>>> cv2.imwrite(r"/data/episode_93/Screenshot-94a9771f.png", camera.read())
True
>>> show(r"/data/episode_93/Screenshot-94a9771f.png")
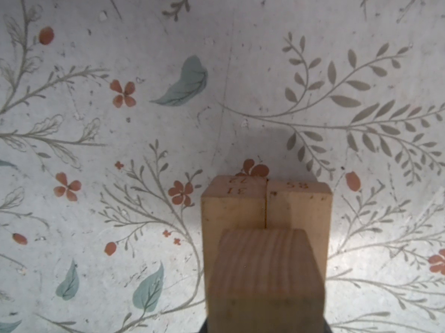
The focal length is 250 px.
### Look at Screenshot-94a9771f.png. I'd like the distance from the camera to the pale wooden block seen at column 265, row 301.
2.3 inches

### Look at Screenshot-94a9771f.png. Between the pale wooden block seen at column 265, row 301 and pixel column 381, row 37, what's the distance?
4.2 inches

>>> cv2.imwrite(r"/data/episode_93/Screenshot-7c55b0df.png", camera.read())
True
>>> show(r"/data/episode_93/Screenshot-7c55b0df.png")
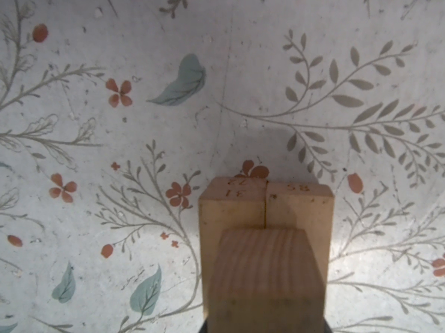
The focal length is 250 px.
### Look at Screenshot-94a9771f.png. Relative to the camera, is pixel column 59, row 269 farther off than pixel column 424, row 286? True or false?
True

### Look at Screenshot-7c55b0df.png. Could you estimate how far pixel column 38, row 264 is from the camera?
6.0 inches

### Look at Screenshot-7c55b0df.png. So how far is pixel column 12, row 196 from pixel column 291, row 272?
5.8 inches

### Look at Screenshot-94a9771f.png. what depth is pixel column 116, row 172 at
5.3 inches

